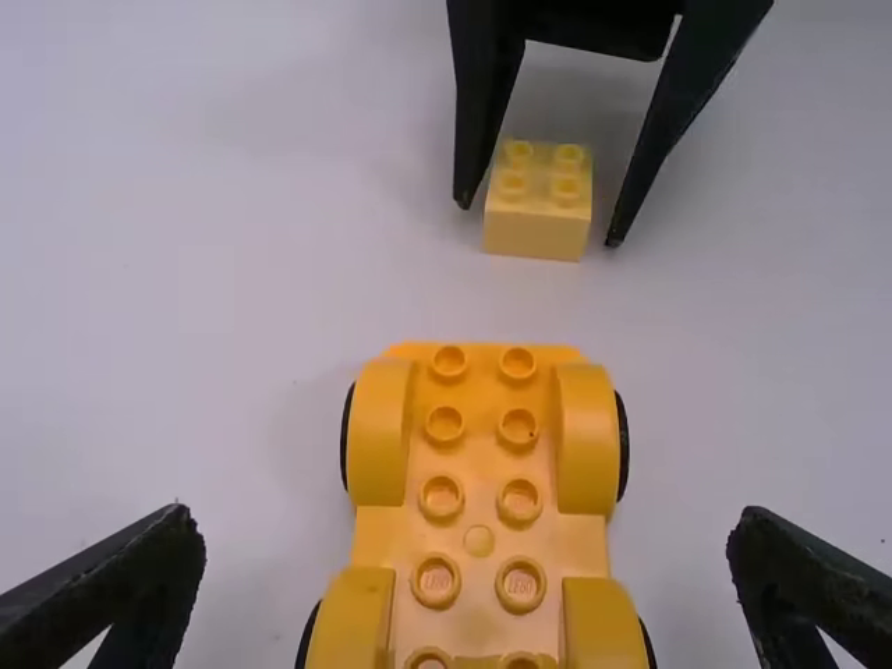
[request] How far is the studs from where the fingertips are? Tell me briefly.
[reply] 1.9 centimetres, roughly.
